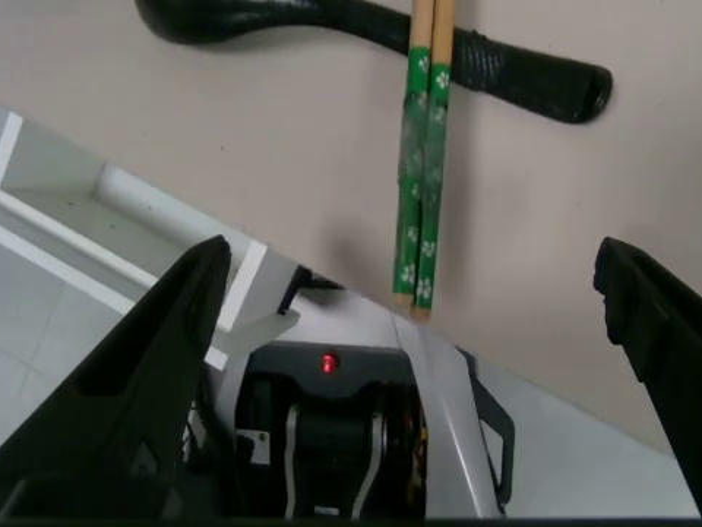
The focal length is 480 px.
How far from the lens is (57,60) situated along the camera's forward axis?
0.638 feet

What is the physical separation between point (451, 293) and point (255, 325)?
0.414m

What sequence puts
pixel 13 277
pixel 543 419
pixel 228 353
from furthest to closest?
pixel 13 277 → pixel 543 419 → pixel 228 353

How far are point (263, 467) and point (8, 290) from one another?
0.776m

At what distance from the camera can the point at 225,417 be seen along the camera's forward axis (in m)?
0.803

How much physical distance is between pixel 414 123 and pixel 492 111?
0.039 m

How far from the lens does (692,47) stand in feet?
0.483

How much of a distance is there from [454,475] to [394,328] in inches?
9.67

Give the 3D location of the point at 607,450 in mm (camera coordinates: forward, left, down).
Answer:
(824, -463, 337)

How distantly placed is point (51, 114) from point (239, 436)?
72.2 centimetres

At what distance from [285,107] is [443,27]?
6.4cm

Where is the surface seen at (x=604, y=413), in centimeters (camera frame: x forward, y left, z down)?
(16.1, -8.9, 5.3)

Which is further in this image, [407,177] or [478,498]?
[478,498]

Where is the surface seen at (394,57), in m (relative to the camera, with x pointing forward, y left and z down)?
(0.167, -0.015, -0.073)

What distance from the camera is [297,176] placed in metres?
0.177

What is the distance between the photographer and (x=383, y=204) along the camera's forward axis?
0.171 meters

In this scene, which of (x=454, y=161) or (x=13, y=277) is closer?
(x=454, y=161)

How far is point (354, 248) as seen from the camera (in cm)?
17.5

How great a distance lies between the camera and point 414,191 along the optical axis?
0.453 ft

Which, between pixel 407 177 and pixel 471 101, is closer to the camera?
pixel 407 177

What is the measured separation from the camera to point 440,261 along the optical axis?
169mm

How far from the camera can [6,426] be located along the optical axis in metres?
1.225

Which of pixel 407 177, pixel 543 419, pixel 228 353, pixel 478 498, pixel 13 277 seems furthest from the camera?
pixel 13 277
